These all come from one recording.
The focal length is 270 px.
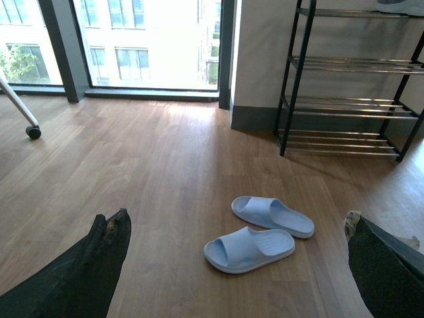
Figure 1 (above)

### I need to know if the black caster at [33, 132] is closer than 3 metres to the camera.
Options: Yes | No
Yes

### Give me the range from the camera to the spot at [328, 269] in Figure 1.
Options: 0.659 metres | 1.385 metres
0.659 metres

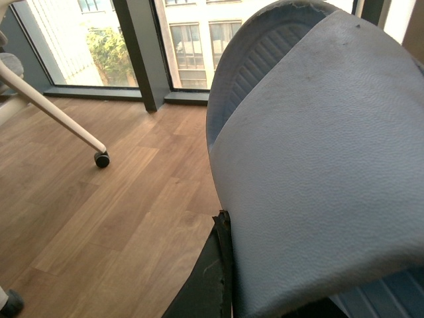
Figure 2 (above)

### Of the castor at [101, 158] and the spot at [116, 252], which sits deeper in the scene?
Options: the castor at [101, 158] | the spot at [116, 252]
the castor at [101, 158]

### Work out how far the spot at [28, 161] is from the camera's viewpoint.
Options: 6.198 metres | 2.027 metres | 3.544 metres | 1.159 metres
1.159 metres

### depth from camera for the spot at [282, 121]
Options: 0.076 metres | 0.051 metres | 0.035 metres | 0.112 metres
0.076 metres

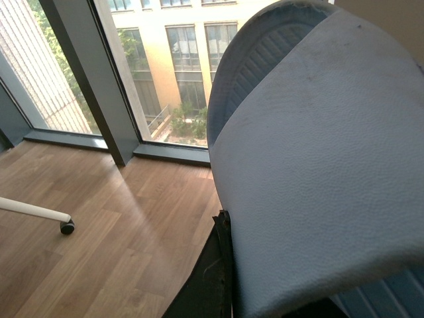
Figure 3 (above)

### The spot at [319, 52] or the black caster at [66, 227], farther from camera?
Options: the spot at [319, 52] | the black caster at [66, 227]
the black caster at [66, 227]

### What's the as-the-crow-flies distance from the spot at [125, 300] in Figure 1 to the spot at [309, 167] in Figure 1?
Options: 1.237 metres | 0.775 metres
0.775 metres

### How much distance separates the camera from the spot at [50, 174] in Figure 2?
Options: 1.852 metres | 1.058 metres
1.058 metres

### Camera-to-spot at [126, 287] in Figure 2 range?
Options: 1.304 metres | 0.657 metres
0.657 metres

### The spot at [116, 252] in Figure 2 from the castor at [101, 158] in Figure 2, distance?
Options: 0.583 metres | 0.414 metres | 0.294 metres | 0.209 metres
0.414 metres

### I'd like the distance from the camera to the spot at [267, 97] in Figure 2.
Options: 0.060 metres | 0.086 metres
0.086 metres

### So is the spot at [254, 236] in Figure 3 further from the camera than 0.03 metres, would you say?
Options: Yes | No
Yes

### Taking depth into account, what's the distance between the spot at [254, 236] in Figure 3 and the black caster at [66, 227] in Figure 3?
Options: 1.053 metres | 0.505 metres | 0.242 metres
1.053 metres

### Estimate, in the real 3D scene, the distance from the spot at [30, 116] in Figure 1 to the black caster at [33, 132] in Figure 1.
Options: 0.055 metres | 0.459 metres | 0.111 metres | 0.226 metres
0.111 metres

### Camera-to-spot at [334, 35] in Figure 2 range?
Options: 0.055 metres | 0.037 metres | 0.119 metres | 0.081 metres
0.081 metres

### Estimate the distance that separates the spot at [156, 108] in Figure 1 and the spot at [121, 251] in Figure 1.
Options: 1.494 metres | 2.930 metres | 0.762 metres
1.494 metres

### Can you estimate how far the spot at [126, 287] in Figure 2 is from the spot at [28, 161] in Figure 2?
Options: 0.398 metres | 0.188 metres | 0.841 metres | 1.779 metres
0.841 metres

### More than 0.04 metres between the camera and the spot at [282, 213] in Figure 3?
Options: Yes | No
Yes

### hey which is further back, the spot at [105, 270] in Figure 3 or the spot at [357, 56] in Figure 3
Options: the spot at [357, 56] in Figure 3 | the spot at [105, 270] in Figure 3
the spot at [105, 270] in Figure 3

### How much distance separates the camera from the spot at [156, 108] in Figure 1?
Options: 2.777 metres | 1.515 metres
1.515 metres

